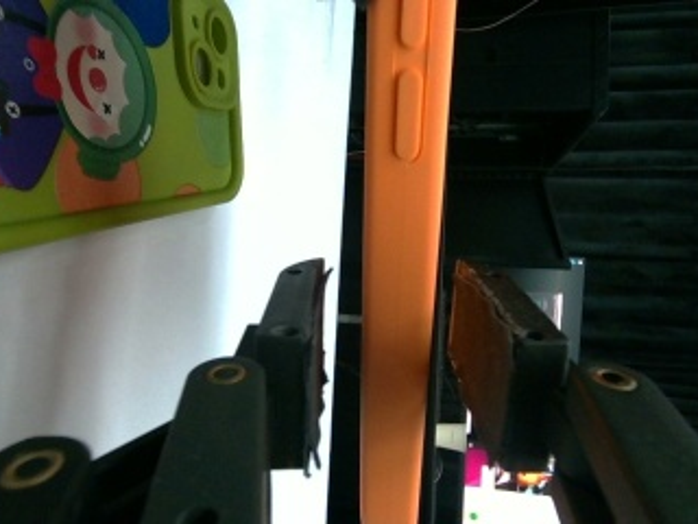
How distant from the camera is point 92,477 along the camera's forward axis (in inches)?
2.13

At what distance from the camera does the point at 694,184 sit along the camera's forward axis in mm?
1679

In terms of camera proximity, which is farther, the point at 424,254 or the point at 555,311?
the point at 555,311

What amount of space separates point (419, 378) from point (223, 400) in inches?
1.94

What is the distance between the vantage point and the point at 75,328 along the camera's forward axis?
12.5cm

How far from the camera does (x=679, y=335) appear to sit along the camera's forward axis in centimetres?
172.9

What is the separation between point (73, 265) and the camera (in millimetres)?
124

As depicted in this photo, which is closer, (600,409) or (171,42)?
(600,409)

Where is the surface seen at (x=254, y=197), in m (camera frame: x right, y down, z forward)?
(-0.049, -0.033, 0.244)

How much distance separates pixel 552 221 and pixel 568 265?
15.7 cm

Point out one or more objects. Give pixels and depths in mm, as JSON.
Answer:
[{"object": "orange case", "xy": [406, 219], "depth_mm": 92}, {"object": "green case", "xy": [66, 121], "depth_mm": 105}]

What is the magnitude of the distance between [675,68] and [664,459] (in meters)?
2.08

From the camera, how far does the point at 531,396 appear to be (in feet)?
0.24

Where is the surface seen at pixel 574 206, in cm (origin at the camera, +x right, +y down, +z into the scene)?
(82.5, -20.4, 174.0)

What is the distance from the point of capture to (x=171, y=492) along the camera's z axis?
1.86 inches

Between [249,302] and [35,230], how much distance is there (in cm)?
14.8

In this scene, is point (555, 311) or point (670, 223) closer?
point (555, 311)

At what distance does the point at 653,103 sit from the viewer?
168.7cm
